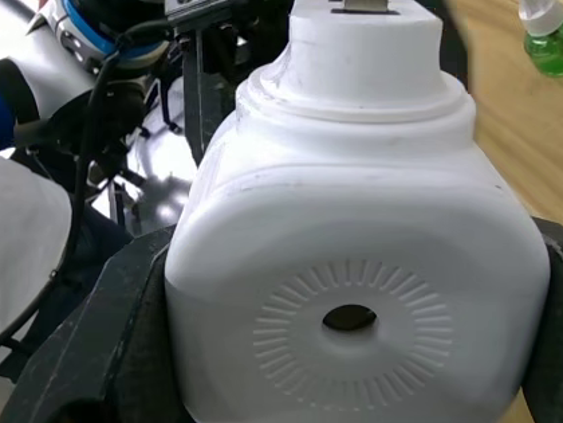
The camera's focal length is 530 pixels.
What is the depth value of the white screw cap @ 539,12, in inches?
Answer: 15.3 inches
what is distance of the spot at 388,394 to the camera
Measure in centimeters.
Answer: 8.6 centimeters
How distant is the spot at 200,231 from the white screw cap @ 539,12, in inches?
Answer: 16.2 inches
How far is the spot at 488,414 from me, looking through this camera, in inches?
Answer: 3.4 inches
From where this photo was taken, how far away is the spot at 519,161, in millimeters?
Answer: 393 millimeters
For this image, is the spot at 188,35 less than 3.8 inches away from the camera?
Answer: nope
